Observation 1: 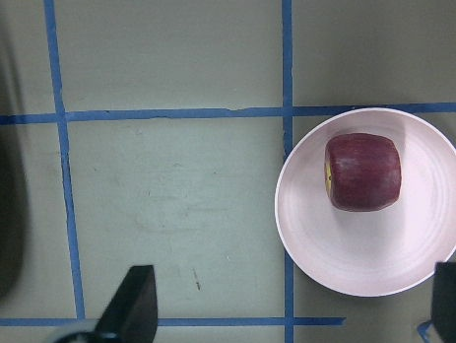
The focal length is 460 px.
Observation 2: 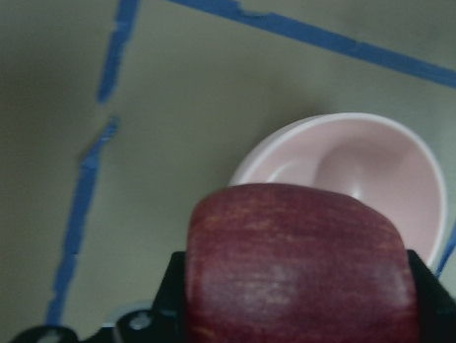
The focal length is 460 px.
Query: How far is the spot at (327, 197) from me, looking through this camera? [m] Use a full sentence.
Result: Relative to the camera, the spot at (327, 197) sits at a depth of 0.161 m.
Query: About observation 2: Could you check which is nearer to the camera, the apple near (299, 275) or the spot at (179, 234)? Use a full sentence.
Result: In the depth comparison of the apple near (299, 275) and the spot at (179, 234), the closer one is the apple near (299, 275).
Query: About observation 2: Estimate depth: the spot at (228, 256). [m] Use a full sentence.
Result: Measured from the camera, the spot at (228, 256) is 0.133 m away.
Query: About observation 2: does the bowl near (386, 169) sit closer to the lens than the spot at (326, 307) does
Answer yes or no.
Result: No.
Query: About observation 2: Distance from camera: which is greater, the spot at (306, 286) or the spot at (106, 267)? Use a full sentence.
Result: Between the spot at (106, 267) and the spot at (306, 286), the one that lies farther from the camera is the spot at (106, 267).
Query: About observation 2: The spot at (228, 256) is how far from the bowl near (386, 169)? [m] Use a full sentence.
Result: The straight-line distance between the bowl near (386, 169) and the spot at (228, 256) is 0.156 m.
